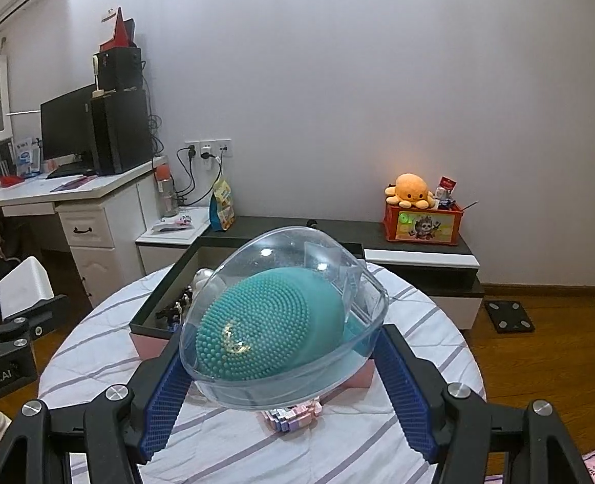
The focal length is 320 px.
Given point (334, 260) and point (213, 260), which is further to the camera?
point (213, 260)

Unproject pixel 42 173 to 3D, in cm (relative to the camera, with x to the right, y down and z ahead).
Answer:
(-168.9, -47.5, 156.0)

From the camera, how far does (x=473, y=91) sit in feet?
3.734

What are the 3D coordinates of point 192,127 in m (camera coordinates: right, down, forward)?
(-0.503, -0.554, 1.400)

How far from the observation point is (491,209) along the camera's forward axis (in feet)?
4.468

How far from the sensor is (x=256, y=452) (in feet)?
0.789

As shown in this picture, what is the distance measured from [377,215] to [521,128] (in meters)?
0.870

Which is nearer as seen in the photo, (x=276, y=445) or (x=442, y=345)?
(x=276, y=445)

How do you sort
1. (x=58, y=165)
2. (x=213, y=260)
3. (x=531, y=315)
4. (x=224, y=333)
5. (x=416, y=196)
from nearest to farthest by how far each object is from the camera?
(x=224, y=333), (x=213, y=260), (x=416, y=196), (x=531, y=315), (x=58, y=165)

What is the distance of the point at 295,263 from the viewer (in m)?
0.111

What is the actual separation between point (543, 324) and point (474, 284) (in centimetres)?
64.9

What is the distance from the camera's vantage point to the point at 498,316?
53.67 inches

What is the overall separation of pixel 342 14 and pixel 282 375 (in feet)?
4.701

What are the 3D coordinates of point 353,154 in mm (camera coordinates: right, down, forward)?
(249, -392, 1363)

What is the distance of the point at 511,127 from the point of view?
117.0cm

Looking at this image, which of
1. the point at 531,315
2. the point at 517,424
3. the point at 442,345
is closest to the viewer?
the point at 517,424

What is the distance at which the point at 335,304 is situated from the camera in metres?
0.101

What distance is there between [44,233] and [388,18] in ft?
8.812

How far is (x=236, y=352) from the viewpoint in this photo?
0.300 ft

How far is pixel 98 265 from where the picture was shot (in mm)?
1180

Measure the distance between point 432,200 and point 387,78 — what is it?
0.558 meters

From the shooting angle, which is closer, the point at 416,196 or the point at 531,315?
the point at 416,196

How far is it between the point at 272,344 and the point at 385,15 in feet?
4.742
